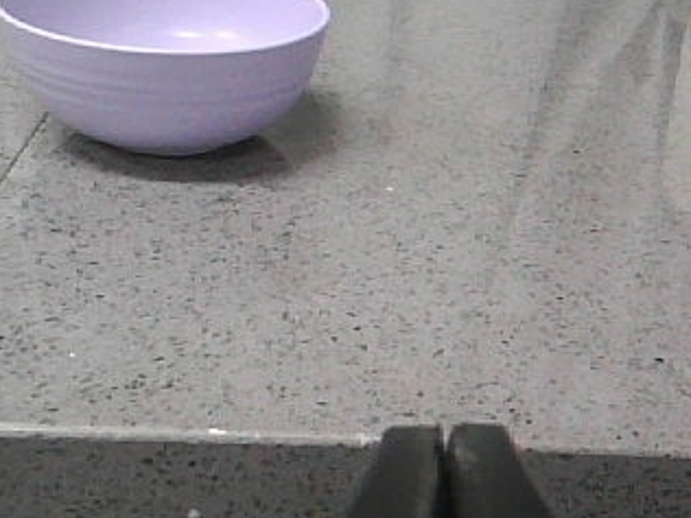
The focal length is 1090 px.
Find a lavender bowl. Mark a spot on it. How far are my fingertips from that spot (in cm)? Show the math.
Where the fingertips would meet: at (452, 508), depth ≈ 12.0 cm
Lavender bowl: at (167, 60), depth ≈ 39.7 cm
Forward = object depth - fingertip depth = 39.7 - 12.0 = 27.7 cm
Right of the fingertips ≈ -10.3 cm
Down from the fingertips ≈ -9.4 cm
Distance = √(forward² + right² + down²) = √(27.7² + (-10.3)² + (-9.4)²) = 31.0 cm
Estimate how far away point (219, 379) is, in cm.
32.0
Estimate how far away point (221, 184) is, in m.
0.438
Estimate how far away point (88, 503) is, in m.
0.303
